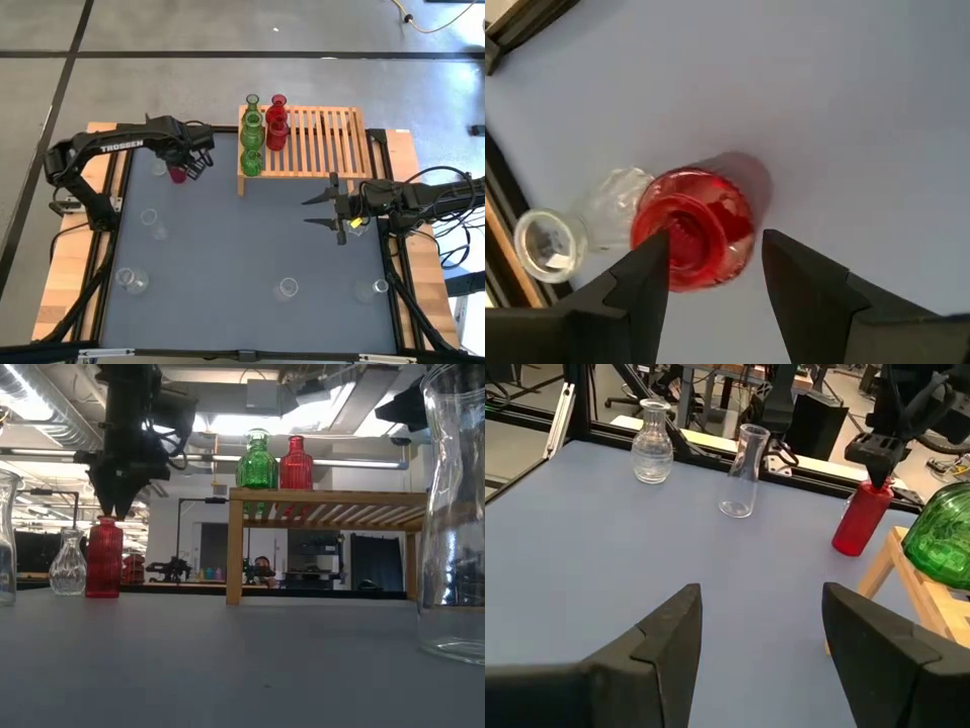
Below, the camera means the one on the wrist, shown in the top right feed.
Q: How far must the fingertips go to be at the red vase seen at [692, 232] in cm? Round it.
A: 2 cm.
